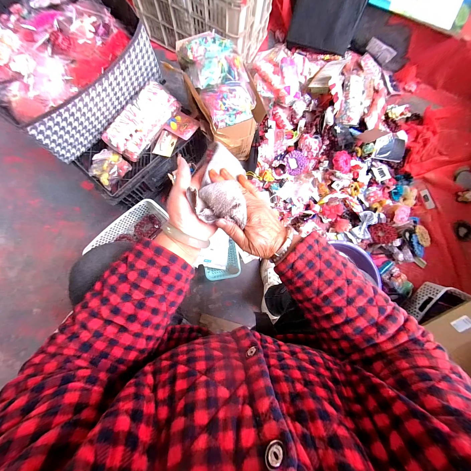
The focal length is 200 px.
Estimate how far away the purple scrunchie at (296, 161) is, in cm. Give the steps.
Edges: (295, 150), (295, 175)
Actual size: about 11.0 cm
Size in pixels = 175 - 150 = 25 px
Depth = focal length * actual size / size in pixels = 200 * 11.0 / 25 = 88.0 cm
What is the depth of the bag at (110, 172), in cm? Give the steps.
Edges: (94, 154), (120, 179)
Actual size: about 10.5 cm
Size in pixels = sqrt((120 - 94)^2 + (179 - 154)^2) = 36 px
Depth = focal length * actual size / size in pixels = 200 * 10.5 / 36 = 58.3 cm
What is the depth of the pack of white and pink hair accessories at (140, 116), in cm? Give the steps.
Edges: (165, 89), (115, 150)
Actual size: about 23.5 cm
Size in pixels = sqrt((165 - 115)^2 + (150 - 89)^2) = 79 px
Depth = focal length * actual size / size in pixels = 200 * 23.5 / 79 = 59.5 cm
